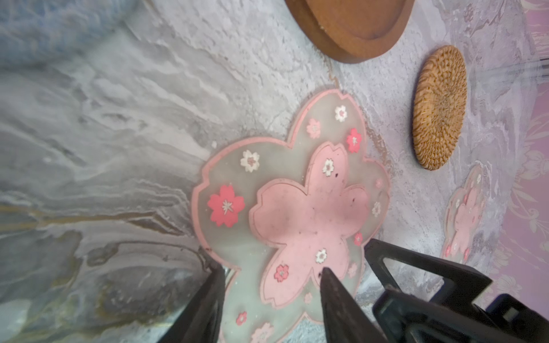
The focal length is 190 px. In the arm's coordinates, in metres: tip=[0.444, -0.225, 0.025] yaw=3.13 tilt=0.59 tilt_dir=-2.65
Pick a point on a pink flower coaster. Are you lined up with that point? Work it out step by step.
Pink flower coaster: at (296, 213)
Spot straight below the gripper: (258, 263)
Offset right in the picture: about 0.025 m
Offset up in the picture: about 0.022 m
Picture right, in the arm's axes = (cos(yaw), sin(yaw)) = (cos(3.13), sin(3.13)) = (-1.000, 0.012)
Picture up, in the arm's axes = (-sin(yaw), cos(yaw)) = (-0.012, -1.000)
Move = offset right * picture right + offset up * picture up = 0.025 * (-1.000, 0.012) + 0.022 * (-0.012, -1.000) = (-0.025, -0.022) m
Goal = tip + move = (0.444, -0.225) + (-0.025, -0.022) = (0.419, -0.247) m
Distance to move = sqrt((-0.025)^2 + (-0.022)^2) = 0.033 m
Lined up (within 0.02 m)? 0.033 >= 0.02, so no
